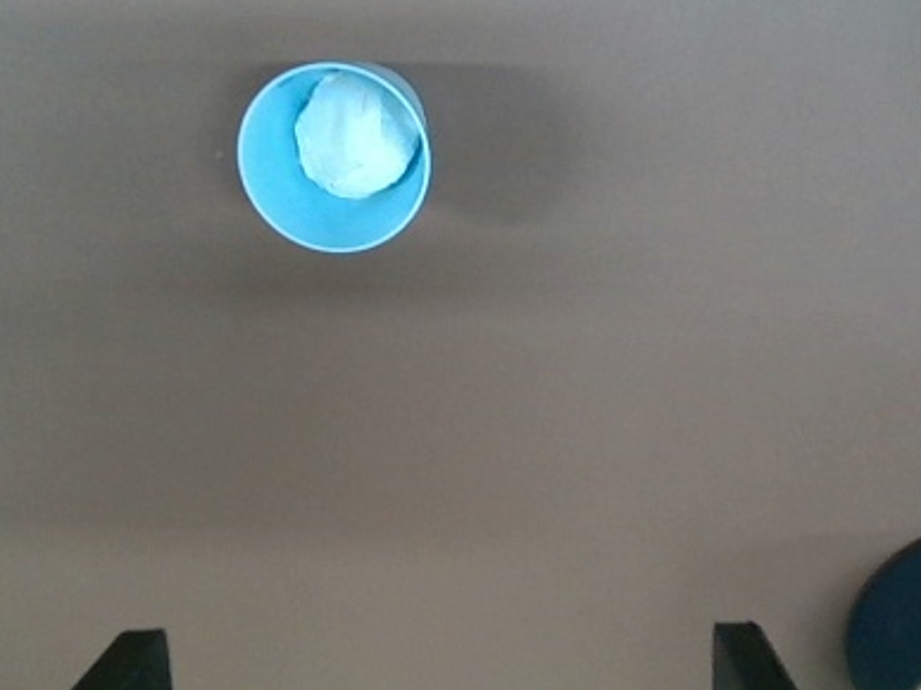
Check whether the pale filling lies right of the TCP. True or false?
False.

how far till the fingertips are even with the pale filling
Around 27.7cm.

